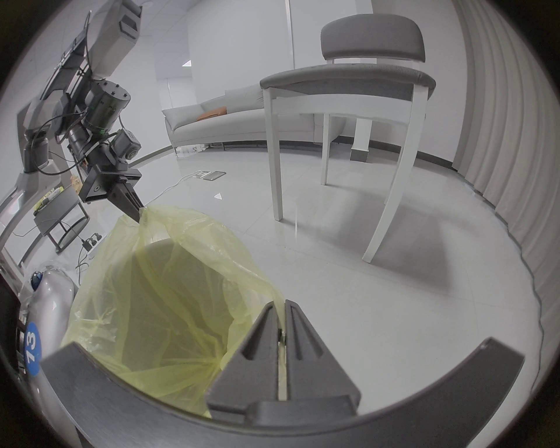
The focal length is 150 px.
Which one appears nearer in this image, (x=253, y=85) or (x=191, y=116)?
(x=253, y=85)

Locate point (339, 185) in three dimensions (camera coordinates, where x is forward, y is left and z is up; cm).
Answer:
(74.7, -31.9, 20.4)

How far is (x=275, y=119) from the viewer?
350 mm

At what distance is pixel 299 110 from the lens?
0.285 meters

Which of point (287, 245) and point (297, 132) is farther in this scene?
point (297, 132)

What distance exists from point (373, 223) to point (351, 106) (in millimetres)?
417

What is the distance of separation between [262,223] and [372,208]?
464mm

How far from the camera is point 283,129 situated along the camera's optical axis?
1.141m

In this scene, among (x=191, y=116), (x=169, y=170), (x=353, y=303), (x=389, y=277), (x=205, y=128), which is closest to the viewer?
(x=353, y=303)

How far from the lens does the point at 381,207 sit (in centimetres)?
58.0

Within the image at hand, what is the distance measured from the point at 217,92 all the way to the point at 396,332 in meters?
3.096

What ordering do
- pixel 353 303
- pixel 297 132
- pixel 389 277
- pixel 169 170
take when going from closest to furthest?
pixel 353 303 → pixel 389 277 → pixel 297 132 → pixel 169 170

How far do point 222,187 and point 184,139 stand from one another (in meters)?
1.716

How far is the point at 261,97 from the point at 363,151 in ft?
4.387

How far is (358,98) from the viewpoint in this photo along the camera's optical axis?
201 mm

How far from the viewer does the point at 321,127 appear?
995 millimetres

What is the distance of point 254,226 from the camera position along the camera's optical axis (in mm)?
540

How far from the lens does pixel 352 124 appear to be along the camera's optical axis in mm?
1373

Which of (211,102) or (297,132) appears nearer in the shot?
(297,132)

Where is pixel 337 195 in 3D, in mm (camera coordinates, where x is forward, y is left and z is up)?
(666, -267, 133)

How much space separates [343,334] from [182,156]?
8.205 feet

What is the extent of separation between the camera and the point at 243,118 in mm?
1235

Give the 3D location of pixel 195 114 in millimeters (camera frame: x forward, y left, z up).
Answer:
(1878, 1336, 1756)
